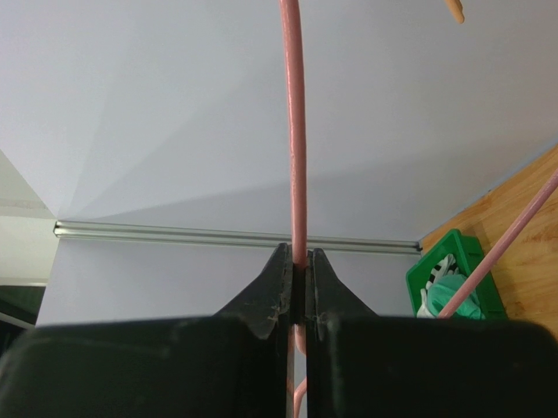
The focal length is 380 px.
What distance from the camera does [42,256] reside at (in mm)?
1511

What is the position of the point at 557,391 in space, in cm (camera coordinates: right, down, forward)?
(2.3, 1.5, 2.9)

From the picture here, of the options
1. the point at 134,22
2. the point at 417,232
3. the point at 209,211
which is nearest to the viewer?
the point at 134,22

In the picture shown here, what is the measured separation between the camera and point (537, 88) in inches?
20.01

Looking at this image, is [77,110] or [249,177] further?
[249,177]

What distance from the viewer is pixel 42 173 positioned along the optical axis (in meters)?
0.746

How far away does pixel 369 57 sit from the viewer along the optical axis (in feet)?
1.553

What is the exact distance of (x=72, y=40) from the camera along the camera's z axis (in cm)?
47.7

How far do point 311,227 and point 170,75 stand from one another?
55.8 centimetres

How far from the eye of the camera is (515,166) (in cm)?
68.8

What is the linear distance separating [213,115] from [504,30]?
1.343ft

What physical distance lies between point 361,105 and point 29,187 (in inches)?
44.49

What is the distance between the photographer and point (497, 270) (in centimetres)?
73.0

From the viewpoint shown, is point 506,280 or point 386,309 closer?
point 506,280

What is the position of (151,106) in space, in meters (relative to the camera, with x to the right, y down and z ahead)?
(-0.189, -0.154, 0.573)

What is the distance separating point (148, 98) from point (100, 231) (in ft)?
1.657

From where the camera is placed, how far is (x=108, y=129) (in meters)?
0.623

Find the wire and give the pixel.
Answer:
(293, 130)
